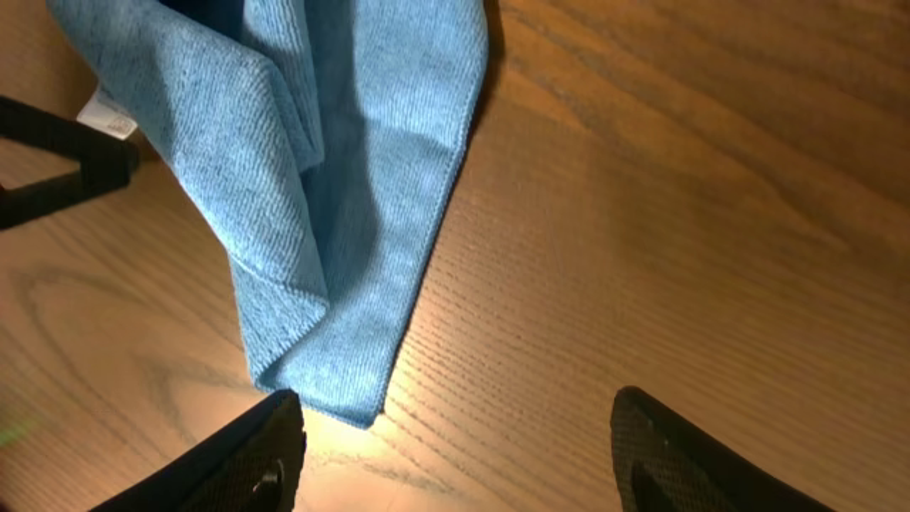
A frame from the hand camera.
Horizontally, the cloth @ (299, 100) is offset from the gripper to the left.
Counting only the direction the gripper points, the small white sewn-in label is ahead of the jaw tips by 0.163 m.
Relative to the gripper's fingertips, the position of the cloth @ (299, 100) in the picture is higher.
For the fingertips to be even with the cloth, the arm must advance 0.134 m.
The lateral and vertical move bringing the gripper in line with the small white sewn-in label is 0.175 m left and 0.039 m up.
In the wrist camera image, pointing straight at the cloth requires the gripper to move up.
